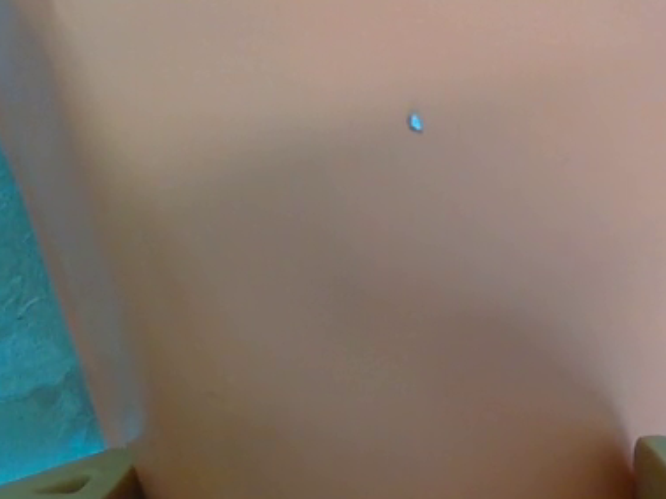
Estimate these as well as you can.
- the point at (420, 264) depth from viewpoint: 10.4 cm
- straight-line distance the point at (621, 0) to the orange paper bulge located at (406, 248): 6.7 cm
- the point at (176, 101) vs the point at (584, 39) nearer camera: the point at (176, 101)
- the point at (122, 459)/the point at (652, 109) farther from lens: the point at (652, 109)
